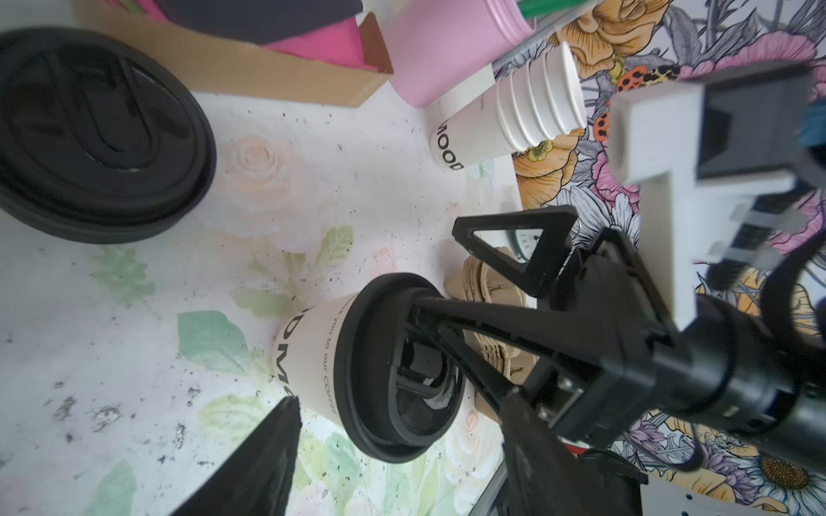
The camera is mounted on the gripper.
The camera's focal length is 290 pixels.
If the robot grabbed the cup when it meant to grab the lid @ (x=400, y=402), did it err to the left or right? Right.
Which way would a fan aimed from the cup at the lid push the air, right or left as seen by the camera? Left.
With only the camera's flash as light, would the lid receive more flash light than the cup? Yes.
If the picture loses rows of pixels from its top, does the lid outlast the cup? Yes.
